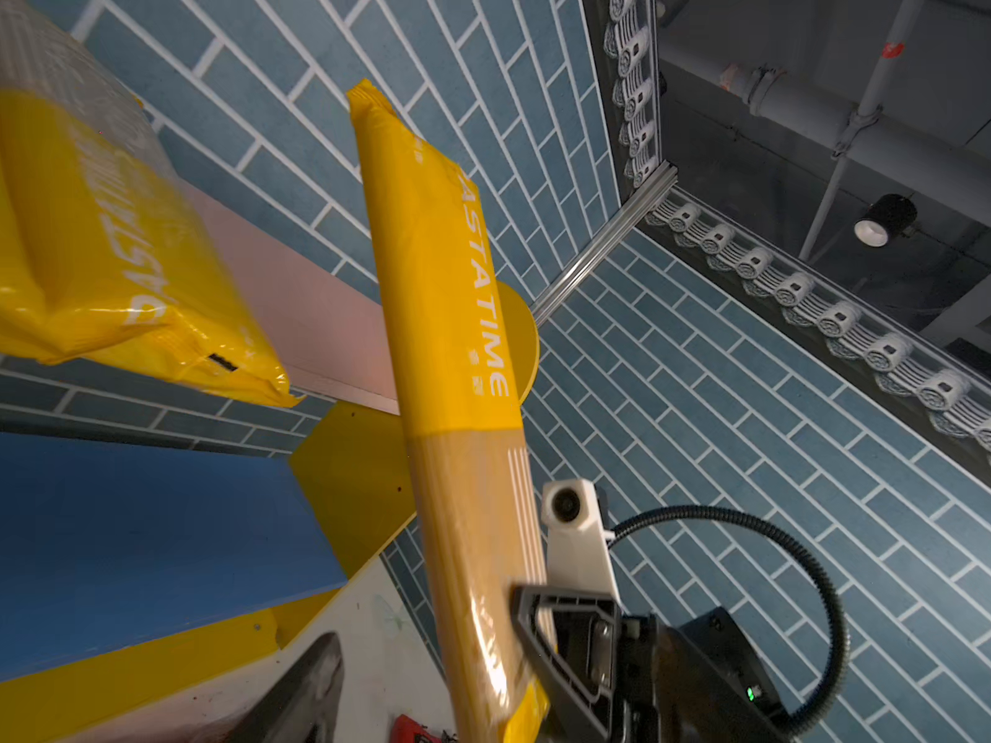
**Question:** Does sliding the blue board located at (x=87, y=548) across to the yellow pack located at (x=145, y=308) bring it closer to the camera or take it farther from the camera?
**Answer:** closer

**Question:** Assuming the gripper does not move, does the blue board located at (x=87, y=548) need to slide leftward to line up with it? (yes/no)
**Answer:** no

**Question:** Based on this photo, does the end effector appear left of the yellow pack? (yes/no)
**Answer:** no

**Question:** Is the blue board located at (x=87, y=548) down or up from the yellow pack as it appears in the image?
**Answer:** down

